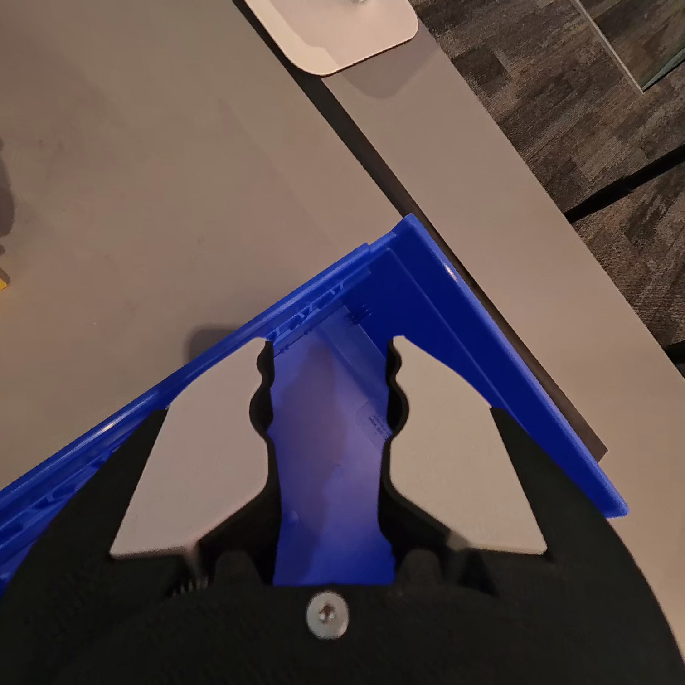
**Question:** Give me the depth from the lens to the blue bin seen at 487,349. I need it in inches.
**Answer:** Depth: 8.4 in.

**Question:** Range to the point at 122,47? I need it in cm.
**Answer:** About 27.3 cm from the camera.

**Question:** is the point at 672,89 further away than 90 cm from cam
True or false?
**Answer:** True.

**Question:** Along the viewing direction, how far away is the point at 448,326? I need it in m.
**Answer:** It's 0.224 m away.

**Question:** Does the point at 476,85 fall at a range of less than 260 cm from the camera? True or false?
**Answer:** True.

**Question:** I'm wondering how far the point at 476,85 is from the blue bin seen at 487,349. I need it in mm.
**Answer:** 1757 mm or so.

